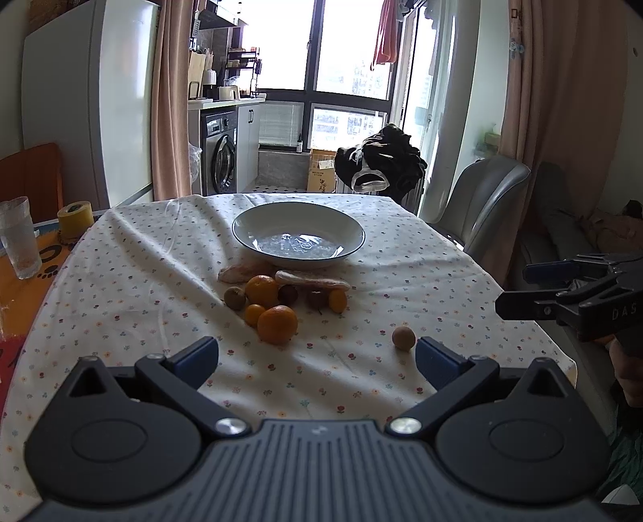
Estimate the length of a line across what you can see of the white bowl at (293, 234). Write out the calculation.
True size ≈ 20.4 cm
Edge pixels: (232, 227), (363, 243)
Size in the image = sqrt((363 - 232)^2 + (243 - 227)^2) = 132 px
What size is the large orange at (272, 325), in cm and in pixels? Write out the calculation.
True size ≈ 4.1 cm
Edge pixels: (257, 325), (297, 325)
Size in the image = 297 - 257 = 40 px
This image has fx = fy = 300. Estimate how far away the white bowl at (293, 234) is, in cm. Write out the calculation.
Distance from the camera = focal length * true size / size in the image = 300 * 20.4 / 132 = 46.4 cm
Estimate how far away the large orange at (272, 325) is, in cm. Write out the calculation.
Distance from the camera = focal length * true size / size in the image = 300 * 4.1 / 40 = 30.8 cm
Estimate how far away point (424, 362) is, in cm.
12.2
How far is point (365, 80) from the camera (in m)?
2.44
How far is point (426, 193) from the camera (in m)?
1.46
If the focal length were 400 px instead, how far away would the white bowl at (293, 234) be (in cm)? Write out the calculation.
Distance from the camera = focal length * true size / size in the image = 400 * 20.4 / 132 = 61.8 cm
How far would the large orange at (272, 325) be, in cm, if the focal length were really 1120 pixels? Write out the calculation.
Distance from the camera = focal length * true size / size in the image = 1120 * 4.1 / 40 = 114.8 cm
